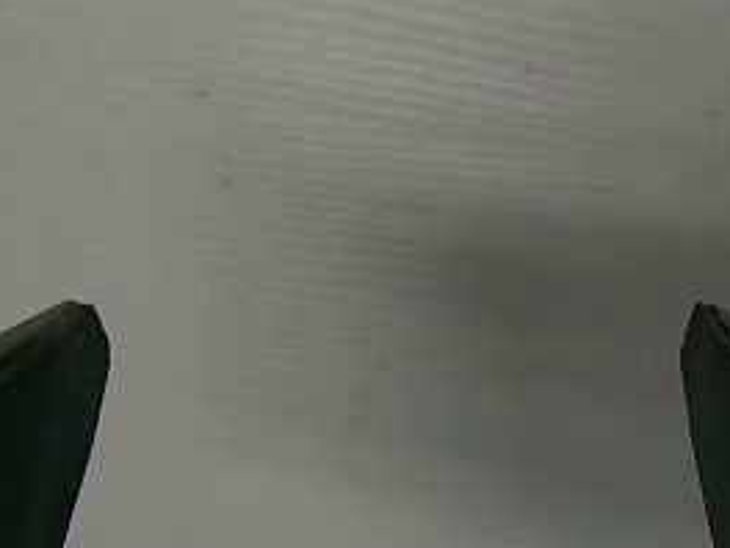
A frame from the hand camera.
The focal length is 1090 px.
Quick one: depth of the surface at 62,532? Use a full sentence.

The surface at 62,532 lies at roughly 14.0 cm from the camera.

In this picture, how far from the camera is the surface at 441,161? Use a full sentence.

The range from the camera to the surface at 441,161 is 24.2 cm.

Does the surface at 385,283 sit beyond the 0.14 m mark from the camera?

yes

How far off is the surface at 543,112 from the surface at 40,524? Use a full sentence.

The 3D distance between the surface at 40,524 and the surface at 543,112 comes to 14.2 cm.

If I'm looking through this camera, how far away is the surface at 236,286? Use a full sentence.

The surface at 236,286 appears at a camera distance of 26.7 cm.

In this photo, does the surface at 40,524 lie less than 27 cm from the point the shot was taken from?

yes

